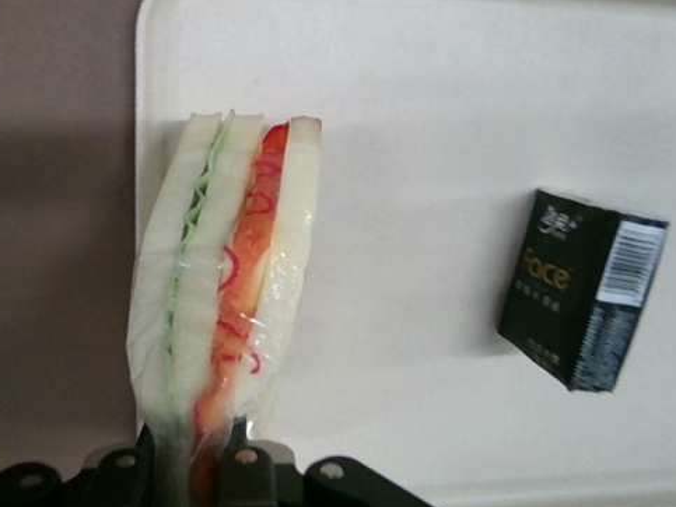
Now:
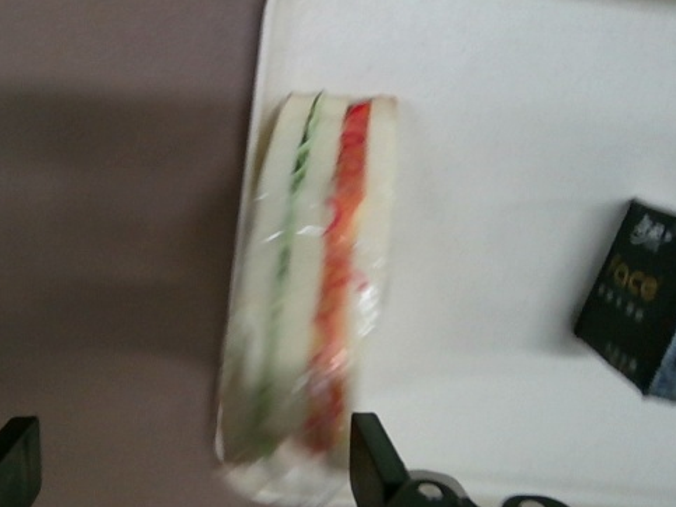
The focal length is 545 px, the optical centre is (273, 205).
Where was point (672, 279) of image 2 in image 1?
[581, 267]
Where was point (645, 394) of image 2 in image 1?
[570, 387]
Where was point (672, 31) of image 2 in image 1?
[552, 21]
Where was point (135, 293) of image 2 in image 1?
[31, 349]
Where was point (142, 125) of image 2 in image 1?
[16, 163]
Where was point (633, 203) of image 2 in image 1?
[538, 193]
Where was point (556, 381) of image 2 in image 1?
[488, 382]
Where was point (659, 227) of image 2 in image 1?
[564, 217]
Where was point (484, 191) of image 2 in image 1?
[392, 197]
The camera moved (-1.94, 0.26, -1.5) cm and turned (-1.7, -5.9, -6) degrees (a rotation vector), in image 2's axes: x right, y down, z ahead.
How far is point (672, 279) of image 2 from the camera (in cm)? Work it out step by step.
Match in image 1: (581, 267)
Lens distortion: small
Corrected for the turn = (581, 267) rotated by (1.7, 5.9, 6) degrees = (650, 291)
Disparity in x = 650 − 672 = -22 px
Pixels from centre = 650 − 273 = 377 px
Depth = (focal length × move right − pixels from centre × move ahead) ÷ disparity = (545 × (-1.94) − 377 × (-1.5)) ÷ (-22) = (-1057.3 − (-565.5)) ÷ (-22) = -491.8 ÷ (-22) = 22.4 cm
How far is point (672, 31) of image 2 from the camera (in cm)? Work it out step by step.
Match in image 1: (552, 21)
Lens distortion: small
Corrected for the turn = (552, 21) rotated by (1.7, 5.9, 6) degrees = (651, 26)
Disparity in x = 651 − 672 = -21 px
Pixels from centre = 651 − 273 = 378 px
Depth = (focal length × move right − pixels from centre × move ahead) ÷ disparity = (545 × (-1.94) − 378 × (-1.5)) ÷ (-21) = (-1057.3 − (-567)) ÷ (-21) = -490.3 ÷ (-21) = 23.3 cm
